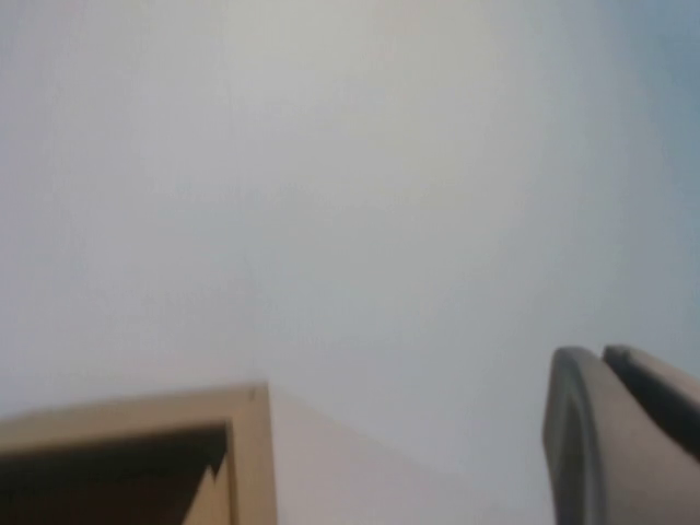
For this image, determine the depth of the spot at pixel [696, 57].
640 millimetres
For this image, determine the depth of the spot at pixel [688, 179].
623 millimetres
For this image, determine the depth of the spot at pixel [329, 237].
607 millimetres
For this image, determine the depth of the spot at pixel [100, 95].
623 millimetres
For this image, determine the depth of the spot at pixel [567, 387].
104 millimetres
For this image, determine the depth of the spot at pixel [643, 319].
603 millimetres
